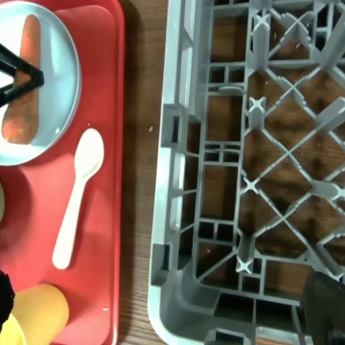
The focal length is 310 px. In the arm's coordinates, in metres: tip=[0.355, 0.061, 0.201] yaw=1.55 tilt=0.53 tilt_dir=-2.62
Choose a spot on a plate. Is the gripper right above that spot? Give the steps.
Plate: pixel (58, 96)
Where the gripper would land: (219, 213)
Gap right in the picture ~ -0.178 m
Gap up in the picture ~ 0.123 m
Picture right, in the arm's axes = (cos(yaw), sin(yaw)) = (cos(1.55), sin(1.55)) = (0.021, 1.000)
Picture up, in the arm's axes = (-sin(yaw), cos(yaw)) = (-1.000, 0.021)
Move = gap right * picture right + gap up * picture up = -0.178 * (0.021, 1.000) + 0.123 * (-1.000, 0.021) = (-0.127, -0.175) m
Target = tip + move = (0.355, 0.061) + (-0.127, -0.175) = (0.228, -0.114) m
Length of the move = sqrt((-0.127)**2 + (-0.175)**2) = 0.216 m
Lined up (within 0.02 m)? 0.216 >= 0.02, so no
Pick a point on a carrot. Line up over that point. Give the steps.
Carrot: pixel (16, 121)
Where the gripper would land: (219, 213)
Gap right in the picture ~ -0.206 m
Gap up in the picture ~ 0.091 m
Picture right, in the arm's axes = (cos(yaw), sin(yaw)) = (cos(1.55), sin(1.55)) = (0.021, 1.000)
Picture up, in the arm's axes = (-sin(yaw), cos(yaw)) = (-1.000, 0.021)
Move = gap right * picture right + gap up * picture up = -0.206 * (0.021, 1.000) + 0.091 * (-1.000, 0.021) = (-0.095, -0.204) m
Target = tip + move = (0.355, 0.061) + (-0.095, -0.204) = (0.260, -0.143) m
Length of the move = sqrt((-0.095)**2 + (-0.204)**2) = 0.225 m
Already lined up (within 0.02 m)? 0.225 >= 0.02, so no
